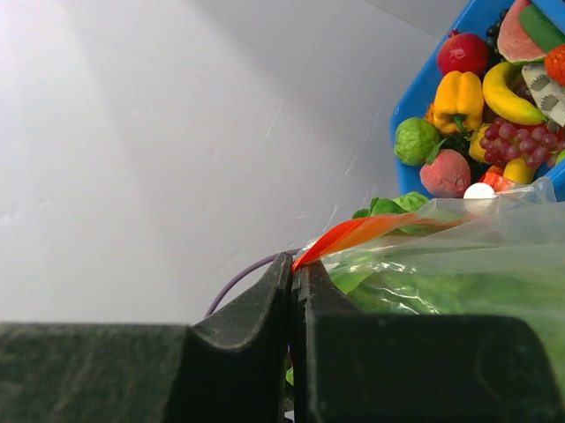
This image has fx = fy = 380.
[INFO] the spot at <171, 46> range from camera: 0.752 m.
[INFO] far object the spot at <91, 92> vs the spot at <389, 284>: The spot at <91, 92>.
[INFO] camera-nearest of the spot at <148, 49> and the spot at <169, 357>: The spot at <169, 357>.
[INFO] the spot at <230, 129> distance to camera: 0.776 m.
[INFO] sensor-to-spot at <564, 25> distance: 0.364 m.
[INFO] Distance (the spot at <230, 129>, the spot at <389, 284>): 0.664 m.
